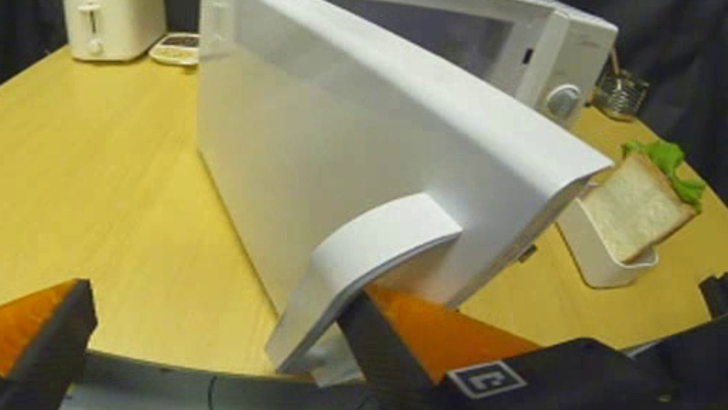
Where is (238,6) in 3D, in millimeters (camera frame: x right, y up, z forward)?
(-76, 146, 257)

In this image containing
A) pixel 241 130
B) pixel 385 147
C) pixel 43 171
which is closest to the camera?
pixel 385 147

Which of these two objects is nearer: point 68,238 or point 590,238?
point 68,238

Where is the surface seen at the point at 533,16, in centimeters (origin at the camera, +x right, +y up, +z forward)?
(18.8, 20.0, 40.6)

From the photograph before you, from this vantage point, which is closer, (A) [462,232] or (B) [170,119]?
(A) [462,232]

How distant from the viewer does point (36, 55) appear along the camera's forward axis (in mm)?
717

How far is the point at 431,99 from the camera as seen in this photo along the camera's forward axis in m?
0.141

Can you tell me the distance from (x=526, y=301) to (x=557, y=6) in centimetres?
31.8

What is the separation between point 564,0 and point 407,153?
0.856 m

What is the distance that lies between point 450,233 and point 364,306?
37 millimetres

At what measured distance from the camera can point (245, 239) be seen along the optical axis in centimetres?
33.7

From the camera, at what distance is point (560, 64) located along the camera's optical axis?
42.3 centimetres

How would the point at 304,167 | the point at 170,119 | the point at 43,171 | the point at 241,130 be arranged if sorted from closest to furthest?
the point at 304,167 < the point at 241,130 < the point at 43,171 < the point at 170,119

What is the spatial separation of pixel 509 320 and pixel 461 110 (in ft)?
0.937

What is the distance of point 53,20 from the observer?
2.240 feet

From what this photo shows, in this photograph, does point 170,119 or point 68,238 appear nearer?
point 68,238

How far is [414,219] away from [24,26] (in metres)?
0.945

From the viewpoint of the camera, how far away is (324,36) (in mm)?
183

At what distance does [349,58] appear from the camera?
0.559ft

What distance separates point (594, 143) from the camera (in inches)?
26.79

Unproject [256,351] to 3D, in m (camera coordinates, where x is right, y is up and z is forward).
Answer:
(-0.064, -0.113, 0.283)

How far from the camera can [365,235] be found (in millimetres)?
144

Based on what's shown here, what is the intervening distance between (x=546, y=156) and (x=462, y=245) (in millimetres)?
40
